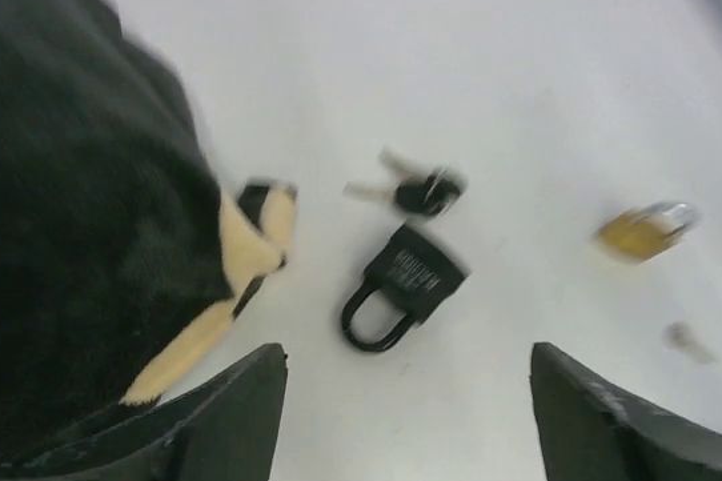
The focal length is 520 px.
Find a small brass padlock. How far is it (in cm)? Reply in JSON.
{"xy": [650, 231], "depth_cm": 39.8}
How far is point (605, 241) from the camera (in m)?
0.423
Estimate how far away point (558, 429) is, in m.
0.123
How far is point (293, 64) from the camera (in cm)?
39.2
